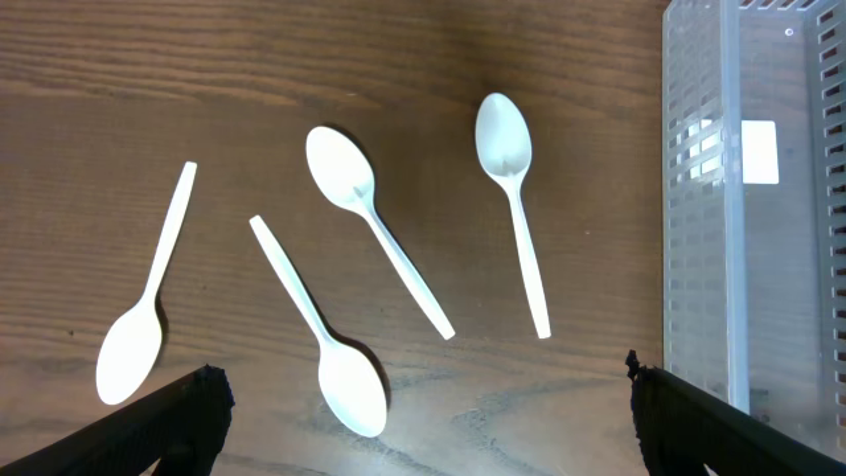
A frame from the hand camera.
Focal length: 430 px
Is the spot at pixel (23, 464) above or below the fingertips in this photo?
below

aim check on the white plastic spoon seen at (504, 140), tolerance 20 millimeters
nope

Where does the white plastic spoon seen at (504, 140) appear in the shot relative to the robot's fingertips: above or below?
above

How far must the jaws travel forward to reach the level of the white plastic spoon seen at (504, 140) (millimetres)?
224 millimeters

